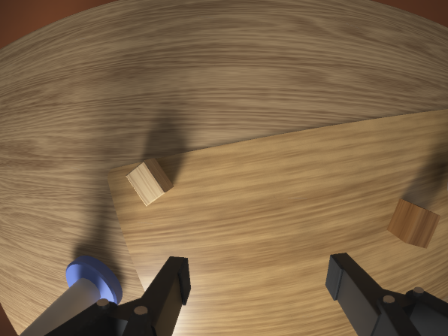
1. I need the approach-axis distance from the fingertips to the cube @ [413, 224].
Approximately 8.7 cm
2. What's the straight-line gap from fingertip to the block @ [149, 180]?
Approximately 14.7 cm
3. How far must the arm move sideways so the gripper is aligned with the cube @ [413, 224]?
Right 17.6 cm
